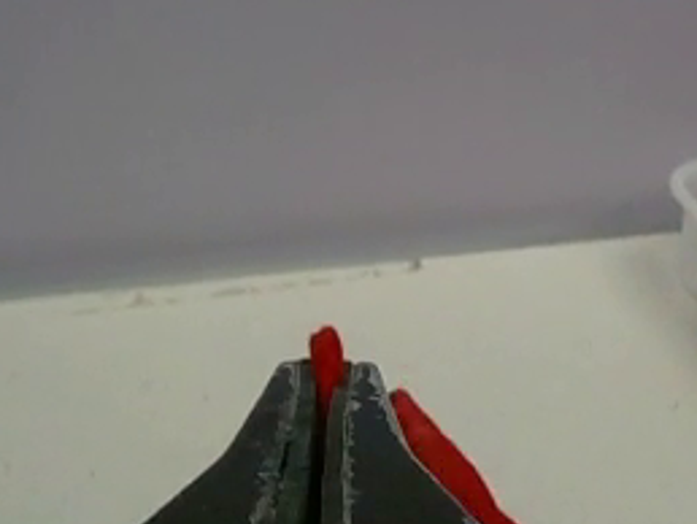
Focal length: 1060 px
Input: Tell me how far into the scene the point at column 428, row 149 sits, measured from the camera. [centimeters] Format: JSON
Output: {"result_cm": 85.5}
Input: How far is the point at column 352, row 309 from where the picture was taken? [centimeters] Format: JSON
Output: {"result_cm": 85.4}
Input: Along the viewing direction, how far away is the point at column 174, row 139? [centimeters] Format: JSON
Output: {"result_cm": 77.6}
